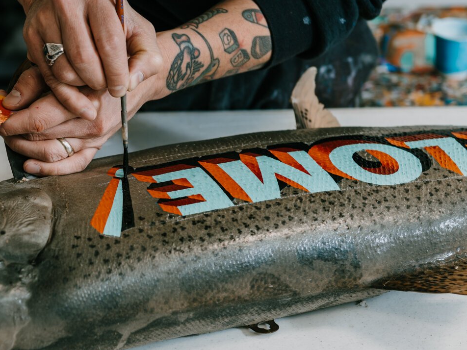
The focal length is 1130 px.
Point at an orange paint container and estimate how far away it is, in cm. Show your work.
Pixel: (408, 51)
Edges: (389, 32), (428, 71)
Size in pixels = √((428 − 389)² + (71 − 32)²) = 55 px
True size ≈ 8.2 cm
Depth = focal length × true size ÷ size in pixels = 1130 × 8.2 ÷ 55 = 168.5 cm
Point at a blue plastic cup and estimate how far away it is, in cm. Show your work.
Pixel: (455, 45)
Edges: (455, 17), (455, 79)
Size in pixels = 79 − 17 = 62 px
True size ≈ 8.7 cm
Depth = focal length × true size ÷ size in pixels = 1130 × 8.7 ÷ 62 = 158.6 cm
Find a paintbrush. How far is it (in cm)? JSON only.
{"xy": [119, 16], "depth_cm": 91.2}
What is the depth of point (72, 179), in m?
0.950
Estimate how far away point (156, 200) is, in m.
0.915
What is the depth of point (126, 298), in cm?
86.7
